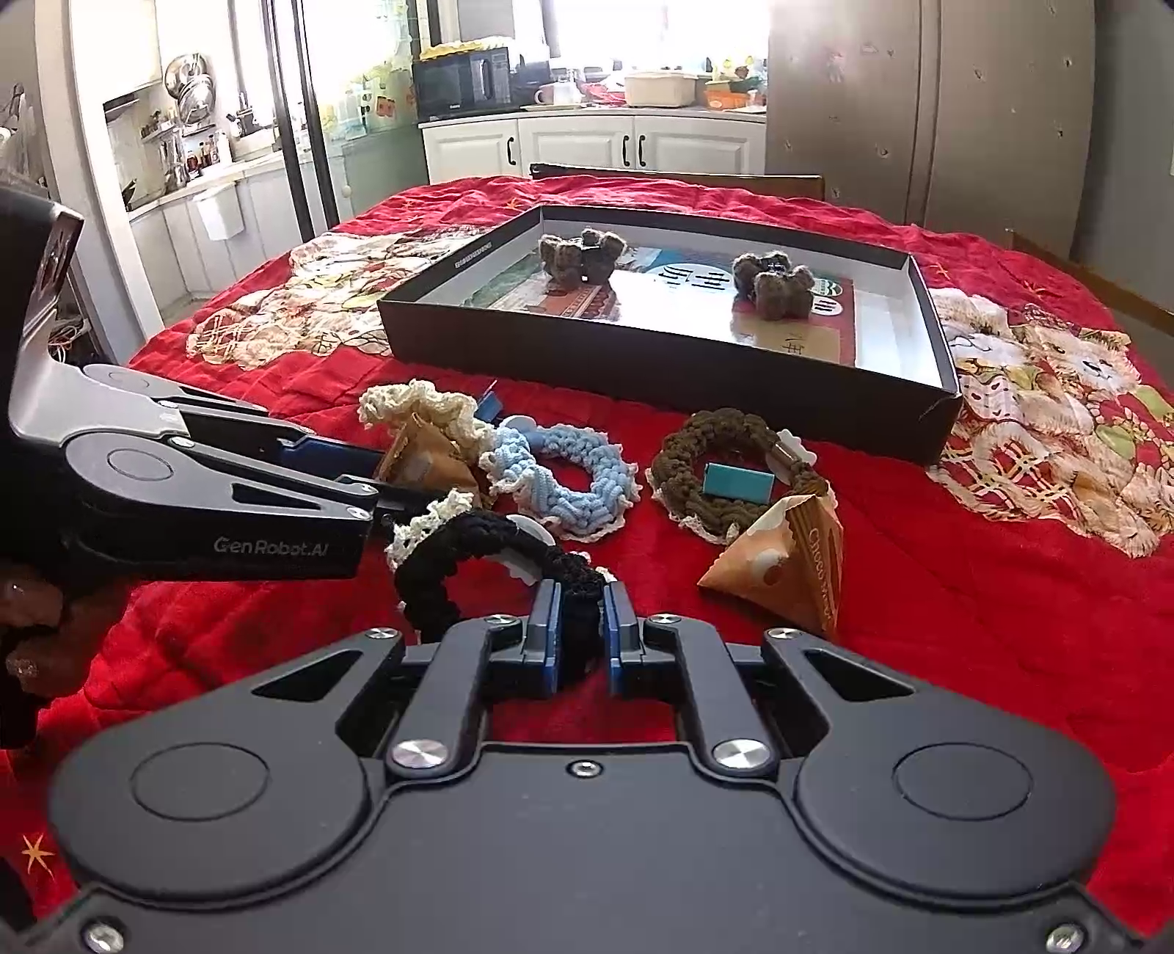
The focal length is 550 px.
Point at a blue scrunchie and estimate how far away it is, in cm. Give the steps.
Location: (580, 514)
Opposite edges: (496, 430), (624, 510)
Apparent size = √((624 − 496)² + (510 − 430)²) = 151 px
Actual size ≈ 5.8 cm
Distance from the camera = focal length × actual size / apparent size = 550 × 5.8 / 151 = 21.1 cm
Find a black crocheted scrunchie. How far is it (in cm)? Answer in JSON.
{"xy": [478, 531], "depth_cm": 13.1}
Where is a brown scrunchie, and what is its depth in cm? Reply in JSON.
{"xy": [727, 428], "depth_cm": 23.0}
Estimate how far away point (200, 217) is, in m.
2.362
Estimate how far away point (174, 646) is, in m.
0.161
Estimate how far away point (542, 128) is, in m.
1.704
